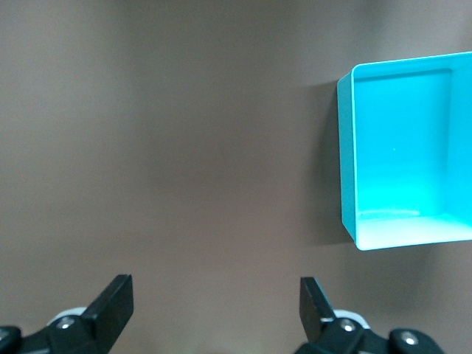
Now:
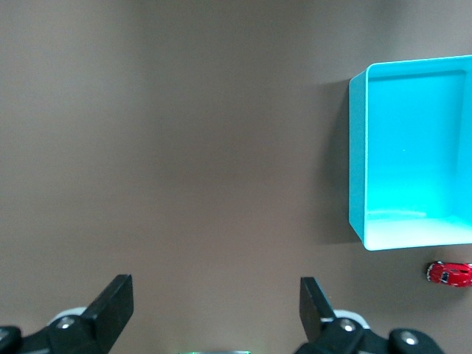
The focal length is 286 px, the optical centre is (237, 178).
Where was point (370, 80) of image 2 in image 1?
[356, 80]
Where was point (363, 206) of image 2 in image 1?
[354, 206]
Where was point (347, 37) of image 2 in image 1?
[333, 38]
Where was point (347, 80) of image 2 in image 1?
[335, 81]
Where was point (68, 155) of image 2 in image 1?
[60, 163]
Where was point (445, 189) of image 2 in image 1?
[437, 187]
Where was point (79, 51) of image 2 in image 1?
[67, 60]
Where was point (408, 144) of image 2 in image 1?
[398, 143]
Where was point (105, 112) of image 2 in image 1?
[96, 120]
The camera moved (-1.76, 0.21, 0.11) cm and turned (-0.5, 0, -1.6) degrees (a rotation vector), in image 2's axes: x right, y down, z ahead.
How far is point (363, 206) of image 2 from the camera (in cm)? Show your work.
In image 1: (354, 206)
Lens distortion: small
Corrected for the turn = (354, 206) rotated by (0.5, 0, 1.6) degrees = (353, 207)
Disparity in x = 353 − 363 = -10 px
Pixels from centre = 353 − 237 = 116 px
Depth = (focal length × move right − pixels from centre × move ahead) / disparity = (286 × (-1.76) − 116 × 0.11) / (-10) = (-503.36 − 12.76) / (-10) = -516.12 / (-10) = 51.6 cm
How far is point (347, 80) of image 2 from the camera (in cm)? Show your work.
In image 1: (335, 81)
Lens distortion: small
Corrected for the turn = (335, 81) rotated by (0.5, 0, 1.6) degrees = (338, 81)
Disparity in x = 338 − 347 = -9 px, too small to triangulate
Estimated depth ≈ 54.7 cm
